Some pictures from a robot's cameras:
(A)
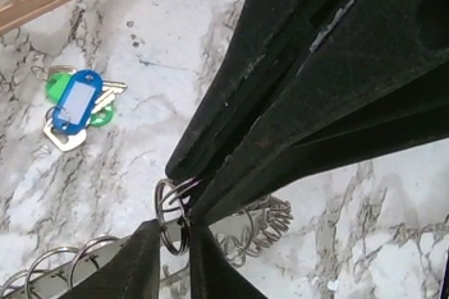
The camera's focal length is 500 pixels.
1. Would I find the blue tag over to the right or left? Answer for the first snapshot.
left
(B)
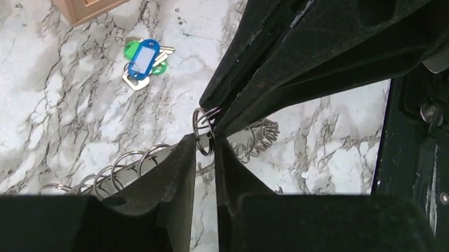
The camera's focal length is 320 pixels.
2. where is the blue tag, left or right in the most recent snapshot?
left
